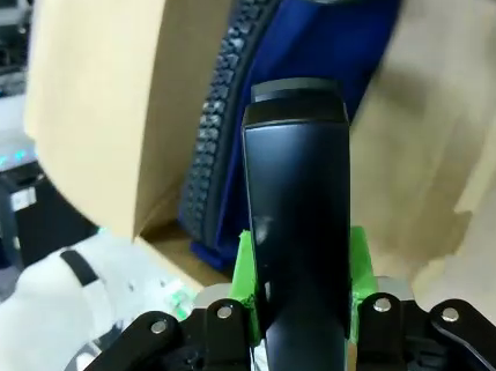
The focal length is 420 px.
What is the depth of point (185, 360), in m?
0.099
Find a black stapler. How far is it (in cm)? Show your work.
Location: (300, 167)
Opposite edges: (252, 238), (349, 236)
Span in the image = √((349 − 252)² + (238 − 236)²) = 97 px
True span ≈ 2.6 cm
Distance = focal length × true span ÷ span in the image = 420 × 2.6 ÷ 97 = 11.3 cm
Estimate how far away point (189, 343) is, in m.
0.099
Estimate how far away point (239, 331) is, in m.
0.099
